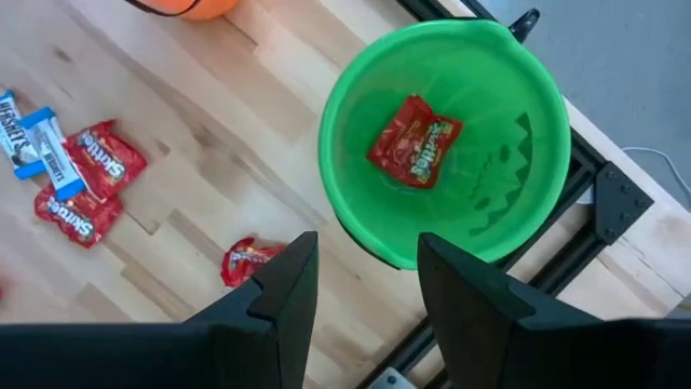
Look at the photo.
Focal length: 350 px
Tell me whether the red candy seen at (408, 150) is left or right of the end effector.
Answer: right
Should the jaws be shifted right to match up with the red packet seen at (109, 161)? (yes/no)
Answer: No.
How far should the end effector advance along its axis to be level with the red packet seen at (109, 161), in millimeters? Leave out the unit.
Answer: 252
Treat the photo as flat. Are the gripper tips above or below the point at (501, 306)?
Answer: Above.
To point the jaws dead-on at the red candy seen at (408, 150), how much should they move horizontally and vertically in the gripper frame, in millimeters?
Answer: 53 to the right and 29 down
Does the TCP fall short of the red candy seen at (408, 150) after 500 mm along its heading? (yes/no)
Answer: No.
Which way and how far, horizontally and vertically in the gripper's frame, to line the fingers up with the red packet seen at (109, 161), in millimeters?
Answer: 253 to the left and 42 down
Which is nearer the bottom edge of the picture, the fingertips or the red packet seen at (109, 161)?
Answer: The fingertips.
